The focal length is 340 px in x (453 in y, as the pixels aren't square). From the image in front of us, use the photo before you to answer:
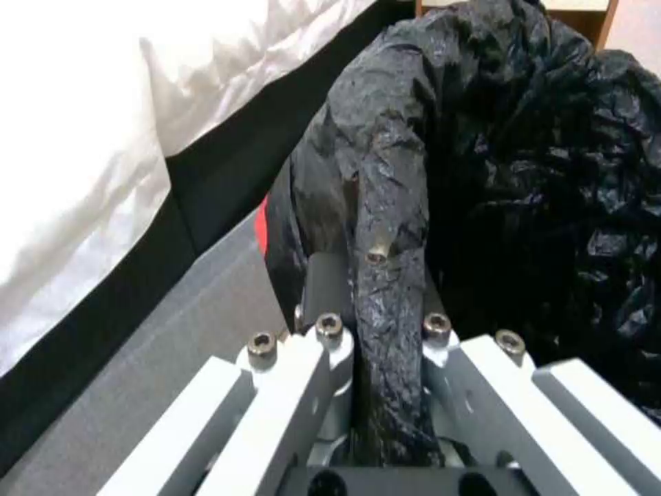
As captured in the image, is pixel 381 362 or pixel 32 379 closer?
pixel 381 362

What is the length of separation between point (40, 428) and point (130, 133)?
0.798 feet

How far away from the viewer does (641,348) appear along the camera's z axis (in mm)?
175

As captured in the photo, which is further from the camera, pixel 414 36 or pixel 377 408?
pixel 414 36

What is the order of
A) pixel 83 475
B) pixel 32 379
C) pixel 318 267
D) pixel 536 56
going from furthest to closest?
pixel 83 475, pixel 32 379, pixel 536 56, pixel 318 267

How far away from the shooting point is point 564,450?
62mm

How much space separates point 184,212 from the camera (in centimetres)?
40.6

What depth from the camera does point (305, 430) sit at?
80 mm

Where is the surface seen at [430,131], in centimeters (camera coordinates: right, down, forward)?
(4.2, -3.6, 13.7)

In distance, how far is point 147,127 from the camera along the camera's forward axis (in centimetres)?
27.1

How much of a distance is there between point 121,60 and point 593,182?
307mm

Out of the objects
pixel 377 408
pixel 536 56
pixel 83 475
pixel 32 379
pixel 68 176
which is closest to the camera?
pixel 377 408

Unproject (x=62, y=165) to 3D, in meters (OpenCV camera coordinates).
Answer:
(-0.181, -0.042, 0.225)

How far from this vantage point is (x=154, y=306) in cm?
40.6

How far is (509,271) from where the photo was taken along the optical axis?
7.80 inches

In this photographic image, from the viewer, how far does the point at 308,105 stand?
564 mm

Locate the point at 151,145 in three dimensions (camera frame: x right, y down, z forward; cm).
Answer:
(-15.0, -6.5, 28.1)

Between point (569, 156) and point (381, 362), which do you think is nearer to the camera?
point (381, 362)

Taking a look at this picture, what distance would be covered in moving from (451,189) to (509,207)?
3.7 centimetres

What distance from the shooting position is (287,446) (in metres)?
0.071

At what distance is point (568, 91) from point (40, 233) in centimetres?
32.4

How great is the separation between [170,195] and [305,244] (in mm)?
299

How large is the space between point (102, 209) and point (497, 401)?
28.9cm
